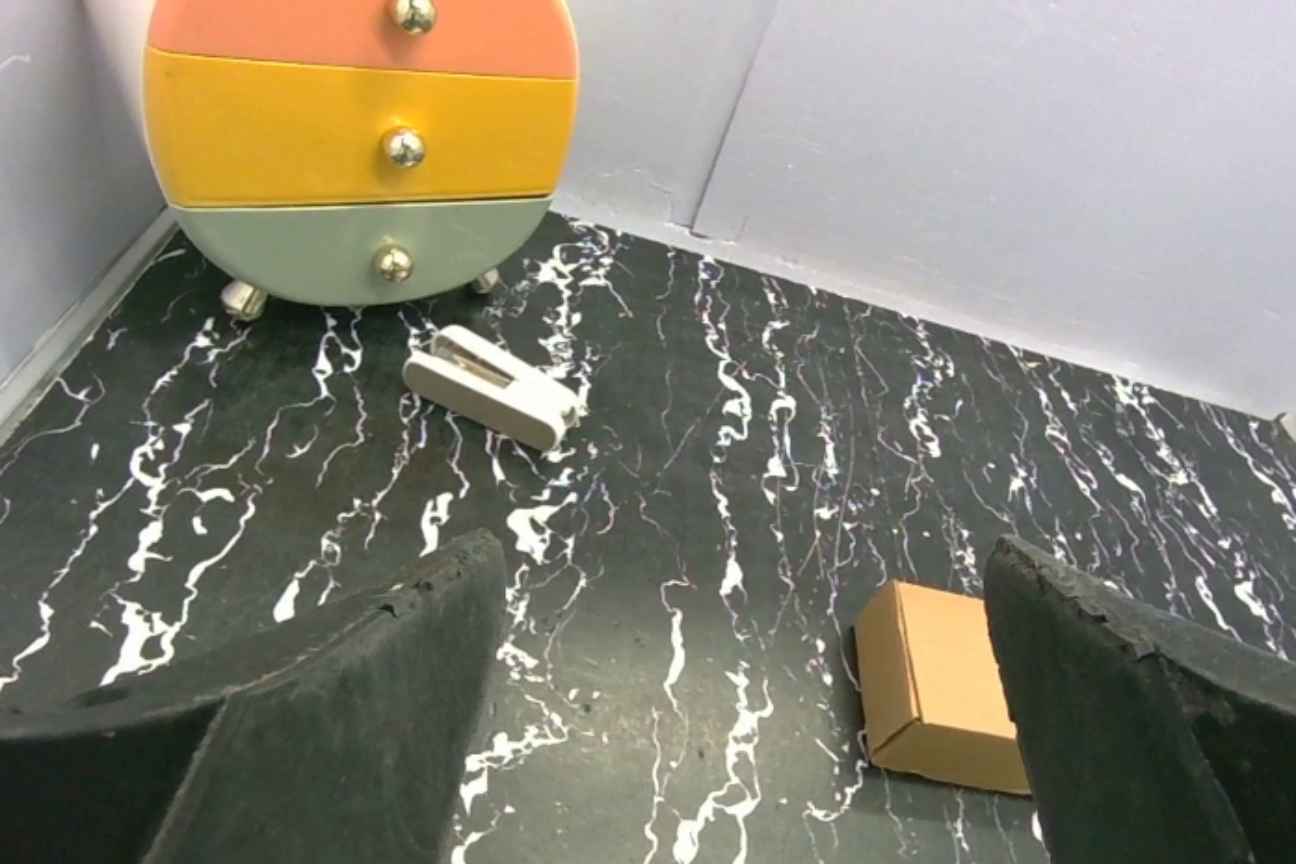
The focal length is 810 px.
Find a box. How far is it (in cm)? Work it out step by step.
Position in the image: (941, 733)
Endpoints: (902, 584), (952, 782)
Apparent size = sqrt((952 - 902)^2 + (782 - 584)^2) = 204 px
Real size ≈ 11.3 cm
Depth = focal length * real size / apparent size = 810 * 11.3 / 204 = 44.9 cm
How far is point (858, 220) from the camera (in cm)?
75.9
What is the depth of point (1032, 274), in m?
0.812
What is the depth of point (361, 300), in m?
0.508
